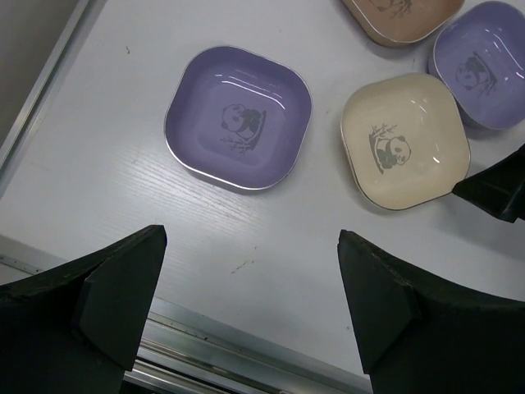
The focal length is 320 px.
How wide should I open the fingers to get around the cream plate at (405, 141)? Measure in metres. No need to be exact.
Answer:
0.14
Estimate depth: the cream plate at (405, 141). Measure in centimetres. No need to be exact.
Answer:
39
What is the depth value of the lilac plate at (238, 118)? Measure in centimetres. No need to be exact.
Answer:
37
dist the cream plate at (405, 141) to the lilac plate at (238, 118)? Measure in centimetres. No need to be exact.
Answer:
20
